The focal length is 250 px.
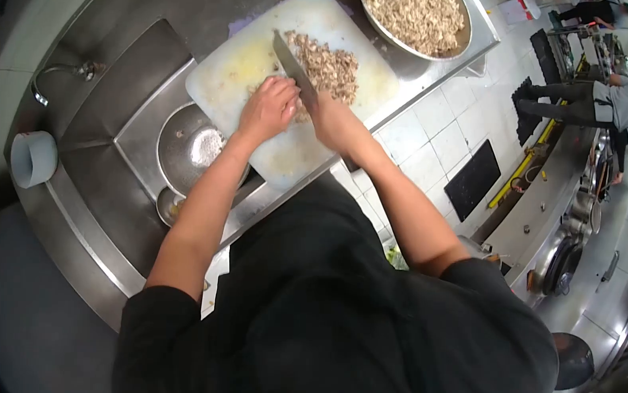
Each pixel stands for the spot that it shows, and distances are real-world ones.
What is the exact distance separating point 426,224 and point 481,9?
2.627 feet

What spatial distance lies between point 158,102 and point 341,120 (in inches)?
32.69

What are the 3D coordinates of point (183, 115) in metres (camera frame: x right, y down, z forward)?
(-0.439, -0.266, 0.701)

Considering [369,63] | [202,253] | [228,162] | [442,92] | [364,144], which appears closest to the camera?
[202,253]

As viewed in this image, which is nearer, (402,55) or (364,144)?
(364,144)

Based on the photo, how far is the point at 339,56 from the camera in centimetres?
46.9

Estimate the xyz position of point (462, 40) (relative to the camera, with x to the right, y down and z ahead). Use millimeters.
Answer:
(375, -394, 440)

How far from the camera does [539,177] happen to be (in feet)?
4.34

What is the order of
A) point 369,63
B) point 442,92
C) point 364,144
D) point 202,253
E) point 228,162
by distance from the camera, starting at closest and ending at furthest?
point 202,253
point 364,144
point 228,162
point 369,63
point 442,92

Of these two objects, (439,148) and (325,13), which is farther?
(439,148)

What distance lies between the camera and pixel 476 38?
52.6 cm

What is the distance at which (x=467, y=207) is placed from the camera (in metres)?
1.68

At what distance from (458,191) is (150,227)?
1914mm

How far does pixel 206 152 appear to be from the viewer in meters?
0.83

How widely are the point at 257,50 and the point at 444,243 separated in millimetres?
514

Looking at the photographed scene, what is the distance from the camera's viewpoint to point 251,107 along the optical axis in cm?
43.1

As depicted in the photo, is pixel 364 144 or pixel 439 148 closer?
pixel 364 144

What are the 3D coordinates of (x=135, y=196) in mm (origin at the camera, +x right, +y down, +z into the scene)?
(-693, 6, 761)

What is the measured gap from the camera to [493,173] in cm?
169.2

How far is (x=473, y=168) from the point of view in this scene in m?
1.61

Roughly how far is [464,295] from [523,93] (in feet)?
8.41

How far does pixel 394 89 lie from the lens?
20.31 inches

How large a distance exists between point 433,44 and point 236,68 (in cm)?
45.8
